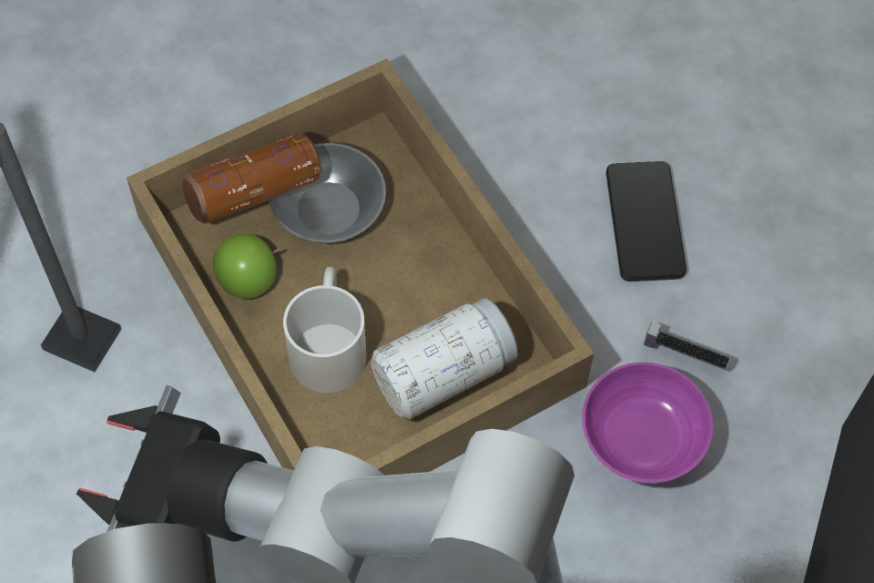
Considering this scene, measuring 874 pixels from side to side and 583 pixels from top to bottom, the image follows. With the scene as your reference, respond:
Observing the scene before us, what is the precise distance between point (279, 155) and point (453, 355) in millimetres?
276

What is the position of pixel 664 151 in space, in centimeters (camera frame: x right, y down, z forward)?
(24.5, -15.1, 166.2)

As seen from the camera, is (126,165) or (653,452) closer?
(653,452)

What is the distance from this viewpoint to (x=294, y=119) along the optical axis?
5.250 ft

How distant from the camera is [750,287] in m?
1.583

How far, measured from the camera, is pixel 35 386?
1518 mm

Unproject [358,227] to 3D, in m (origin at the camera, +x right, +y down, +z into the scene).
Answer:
(-0.081, -0.066, 1.593)

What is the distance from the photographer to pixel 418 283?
5.172 feet

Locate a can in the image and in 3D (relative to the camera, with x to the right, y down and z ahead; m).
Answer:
(251, 178), at (-0.184, -0.112, 1.529)

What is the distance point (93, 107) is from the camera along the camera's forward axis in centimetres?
168.0

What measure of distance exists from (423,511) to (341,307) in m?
0.530

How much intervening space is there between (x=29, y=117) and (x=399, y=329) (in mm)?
478

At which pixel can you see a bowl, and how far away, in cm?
[334,198], 162.0 cm

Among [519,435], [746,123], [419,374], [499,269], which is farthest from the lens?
[746,123]

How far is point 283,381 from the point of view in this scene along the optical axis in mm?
1522

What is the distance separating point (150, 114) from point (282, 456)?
452 mm

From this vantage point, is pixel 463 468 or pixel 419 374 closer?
pixel 463 468

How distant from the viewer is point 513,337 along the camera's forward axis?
1.480 meters

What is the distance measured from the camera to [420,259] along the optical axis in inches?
62.62
